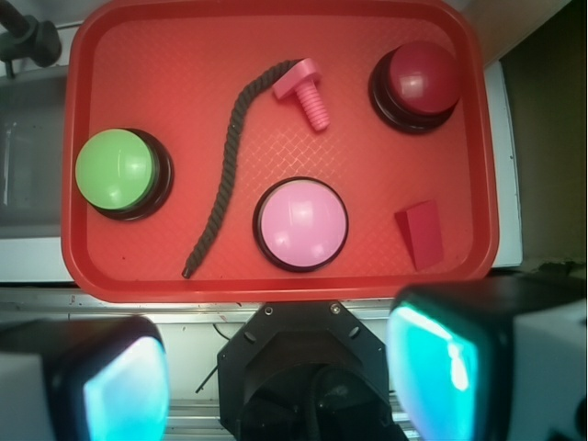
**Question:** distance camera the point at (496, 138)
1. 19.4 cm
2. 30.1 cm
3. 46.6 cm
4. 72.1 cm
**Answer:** 2

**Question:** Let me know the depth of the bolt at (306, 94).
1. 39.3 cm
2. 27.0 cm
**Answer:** 2

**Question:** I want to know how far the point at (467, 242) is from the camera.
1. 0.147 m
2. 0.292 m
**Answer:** 2

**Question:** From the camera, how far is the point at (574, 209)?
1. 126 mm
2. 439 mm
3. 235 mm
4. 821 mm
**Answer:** 3

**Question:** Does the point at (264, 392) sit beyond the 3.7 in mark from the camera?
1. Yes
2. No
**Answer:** 1

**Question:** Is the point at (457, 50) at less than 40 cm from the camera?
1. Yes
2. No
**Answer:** 1

